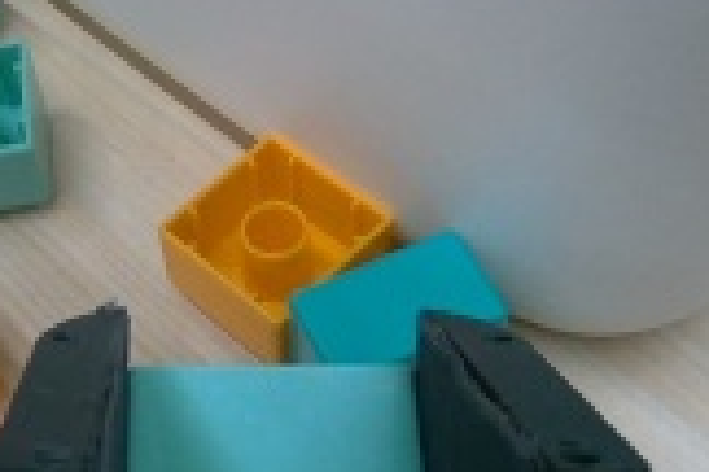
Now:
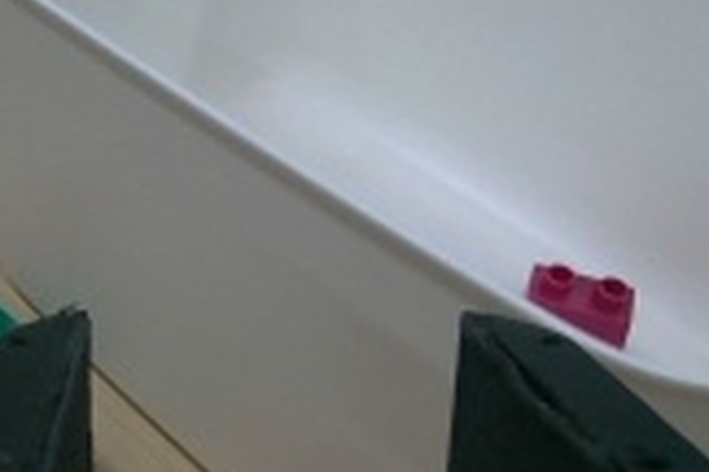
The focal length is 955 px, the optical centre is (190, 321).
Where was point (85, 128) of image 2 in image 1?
out of view
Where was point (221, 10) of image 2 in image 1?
out of view
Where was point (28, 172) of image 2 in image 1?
out of view
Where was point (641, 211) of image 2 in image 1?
out of view
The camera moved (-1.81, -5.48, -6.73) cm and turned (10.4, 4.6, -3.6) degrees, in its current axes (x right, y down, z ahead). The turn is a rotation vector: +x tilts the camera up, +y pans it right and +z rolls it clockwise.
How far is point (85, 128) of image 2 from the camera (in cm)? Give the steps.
Same point in image 1: out of view, so can't triangulate
Estimated depth ≈ 21.4 cm
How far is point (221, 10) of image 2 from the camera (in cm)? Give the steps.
Same point in image 1: out of view, so can't triangulate
Estimated depth ≈ 37.9 cm
